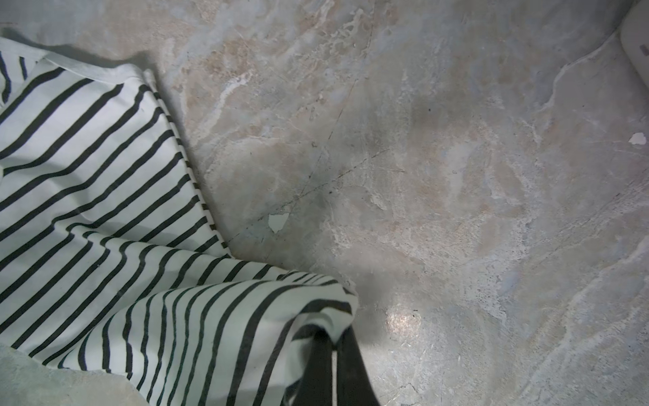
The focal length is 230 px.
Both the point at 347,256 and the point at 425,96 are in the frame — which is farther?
the point at 347,256

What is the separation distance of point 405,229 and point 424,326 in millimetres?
77

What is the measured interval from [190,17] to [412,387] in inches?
12.93

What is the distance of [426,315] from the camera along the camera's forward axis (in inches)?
7.12

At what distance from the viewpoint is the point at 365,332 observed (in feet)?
0.628

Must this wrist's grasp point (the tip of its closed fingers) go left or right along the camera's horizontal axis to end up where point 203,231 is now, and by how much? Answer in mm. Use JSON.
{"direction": "left", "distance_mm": 104}

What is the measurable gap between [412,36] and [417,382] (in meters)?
0.249

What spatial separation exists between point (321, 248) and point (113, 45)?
229 millimetres

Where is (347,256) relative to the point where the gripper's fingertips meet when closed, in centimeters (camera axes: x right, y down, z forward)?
(1.5, -0.9, 8.8)

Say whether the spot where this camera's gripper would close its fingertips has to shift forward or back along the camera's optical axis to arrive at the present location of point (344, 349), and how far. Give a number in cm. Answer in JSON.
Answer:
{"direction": "back", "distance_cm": 2.0}

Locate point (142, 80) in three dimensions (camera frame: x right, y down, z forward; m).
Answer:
(-0.149, -0.090, 0.182)

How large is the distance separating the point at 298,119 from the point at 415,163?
9.2 centimetres

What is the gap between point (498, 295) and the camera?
17.0 centimetres

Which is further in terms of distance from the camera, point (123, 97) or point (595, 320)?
point (123, 97)

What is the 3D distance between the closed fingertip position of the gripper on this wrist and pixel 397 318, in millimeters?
112

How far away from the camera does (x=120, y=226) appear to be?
20.1cm

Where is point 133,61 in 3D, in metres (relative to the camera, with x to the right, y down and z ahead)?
(-0.159, -0.106, 0.185)

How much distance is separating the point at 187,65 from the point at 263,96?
2.62 inches

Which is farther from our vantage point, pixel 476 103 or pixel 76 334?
pixel 76 334

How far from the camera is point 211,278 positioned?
181 mm

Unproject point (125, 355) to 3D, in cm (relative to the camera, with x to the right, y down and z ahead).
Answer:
(-16.4, 11.6, 18.4)

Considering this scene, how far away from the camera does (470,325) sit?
17.7 centimetres

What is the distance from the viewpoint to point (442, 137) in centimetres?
15.9

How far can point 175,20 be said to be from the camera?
17.5 centimetres

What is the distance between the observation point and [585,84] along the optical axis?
14.2 cm
